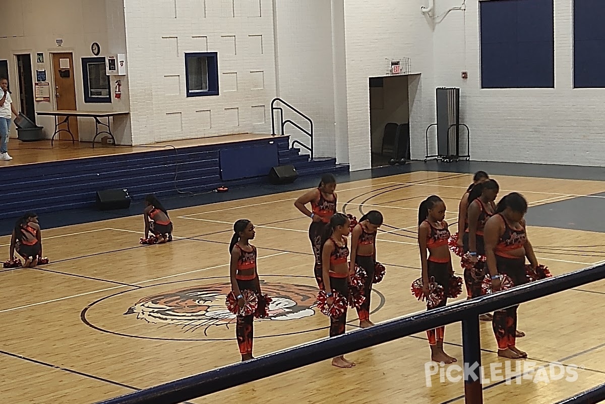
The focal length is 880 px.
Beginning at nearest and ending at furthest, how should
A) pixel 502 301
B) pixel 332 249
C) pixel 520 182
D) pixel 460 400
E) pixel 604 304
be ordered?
pixel 502 301 < pixel 460 400 < pixel 332 249 < pixel 604 304 < pixel 520 182

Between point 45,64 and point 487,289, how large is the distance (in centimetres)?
1841

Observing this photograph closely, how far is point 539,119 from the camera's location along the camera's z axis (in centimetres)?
2331

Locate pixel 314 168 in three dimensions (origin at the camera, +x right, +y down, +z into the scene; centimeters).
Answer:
(30, -85, 2262)

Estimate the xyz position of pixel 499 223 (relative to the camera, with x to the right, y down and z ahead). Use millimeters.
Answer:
(1608, 175, 7199)

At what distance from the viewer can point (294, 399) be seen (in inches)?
262

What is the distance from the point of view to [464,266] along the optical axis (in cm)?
835

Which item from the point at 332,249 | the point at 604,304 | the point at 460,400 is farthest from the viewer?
the point at 604,304

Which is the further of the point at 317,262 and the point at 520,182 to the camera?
the point at 520,182

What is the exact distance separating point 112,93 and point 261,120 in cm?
414

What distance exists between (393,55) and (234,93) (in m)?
4.72

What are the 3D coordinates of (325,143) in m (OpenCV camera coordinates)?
(0.63, -1.58, 23.64)

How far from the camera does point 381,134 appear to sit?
2664 cm

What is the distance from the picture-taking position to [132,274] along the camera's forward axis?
12.1 meters

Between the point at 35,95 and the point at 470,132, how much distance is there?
1206cm

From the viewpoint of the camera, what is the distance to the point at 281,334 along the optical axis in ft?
28.6

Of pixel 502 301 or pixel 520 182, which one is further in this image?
pixel 520 182

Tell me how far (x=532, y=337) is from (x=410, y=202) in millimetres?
9602

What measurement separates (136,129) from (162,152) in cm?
132

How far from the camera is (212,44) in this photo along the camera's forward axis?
22109 millimetres

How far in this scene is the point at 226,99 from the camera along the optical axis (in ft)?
73.8

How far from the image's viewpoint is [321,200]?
948 cm

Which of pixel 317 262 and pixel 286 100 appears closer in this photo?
pixel 317 262
